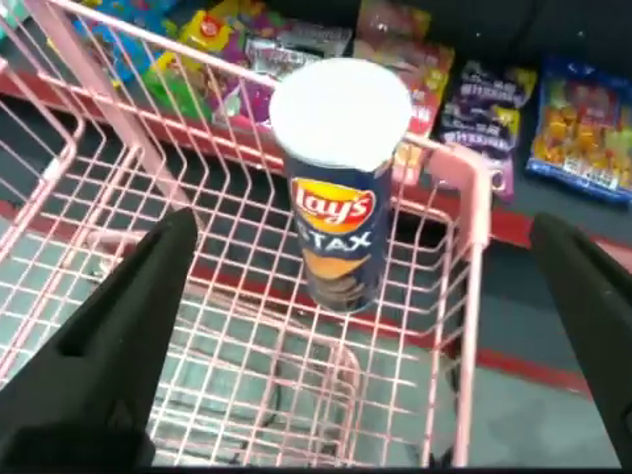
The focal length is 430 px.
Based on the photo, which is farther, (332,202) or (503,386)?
(503,386)

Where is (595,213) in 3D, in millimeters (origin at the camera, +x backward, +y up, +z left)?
(-557, 31, -377)

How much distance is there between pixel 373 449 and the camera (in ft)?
2.937

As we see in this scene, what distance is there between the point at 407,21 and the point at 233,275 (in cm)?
58.3

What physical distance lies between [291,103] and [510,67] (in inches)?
22.81

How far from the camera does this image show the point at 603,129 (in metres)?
0.589

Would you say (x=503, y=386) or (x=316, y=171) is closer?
(x=316, y=171)

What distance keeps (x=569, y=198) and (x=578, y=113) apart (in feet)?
0.433

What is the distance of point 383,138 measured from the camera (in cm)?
20.5

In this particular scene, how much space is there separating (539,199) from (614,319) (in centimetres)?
53.3

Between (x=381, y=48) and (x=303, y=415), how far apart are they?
0.713m

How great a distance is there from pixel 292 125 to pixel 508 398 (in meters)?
0.933

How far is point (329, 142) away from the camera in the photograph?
20.7cm

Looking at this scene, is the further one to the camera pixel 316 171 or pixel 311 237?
pixel 311 237

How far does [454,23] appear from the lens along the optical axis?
2.141 ft

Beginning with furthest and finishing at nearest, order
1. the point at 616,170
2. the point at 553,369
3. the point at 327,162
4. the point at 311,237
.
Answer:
the point at 553,369, the point at 616,170, the point at 311,237, the point at 327,162

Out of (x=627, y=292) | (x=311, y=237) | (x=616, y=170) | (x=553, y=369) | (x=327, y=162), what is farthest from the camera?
(x=553, y=369)

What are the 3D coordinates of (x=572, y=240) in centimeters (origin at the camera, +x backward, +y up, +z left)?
(-10.8, -0.1, -6.7)

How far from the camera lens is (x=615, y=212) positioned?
56.1cm

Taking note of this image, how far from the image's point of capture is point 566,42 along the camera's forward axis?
2.068 ft

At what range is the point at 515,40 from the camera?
650 mm

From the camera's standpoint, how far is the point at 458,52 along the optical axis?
2.240ft

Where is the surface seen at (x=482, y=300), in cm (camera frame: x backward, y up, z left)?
(-91.2, -14.0, -36.4)
